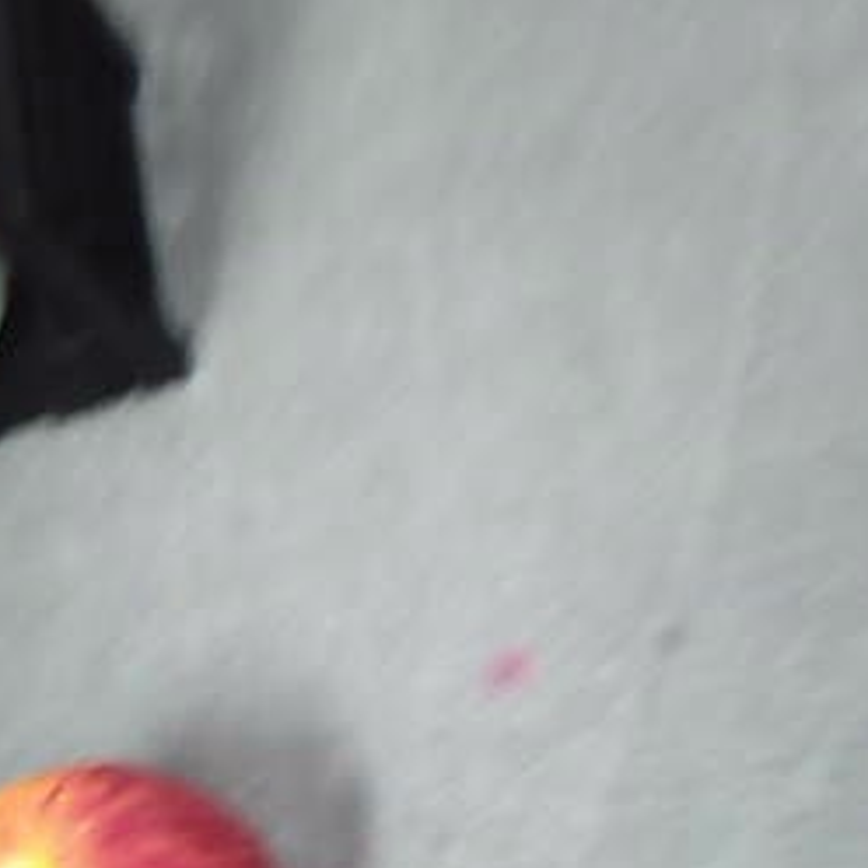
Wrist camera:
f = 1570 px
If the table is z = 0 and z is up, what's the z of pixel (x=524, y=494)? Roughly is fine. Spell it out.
Zero centimetres.
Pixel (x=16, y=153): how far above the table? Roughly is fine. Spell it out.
Eight centimetres.
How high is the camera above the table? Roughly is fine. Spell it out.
Thirty-three centimetres.
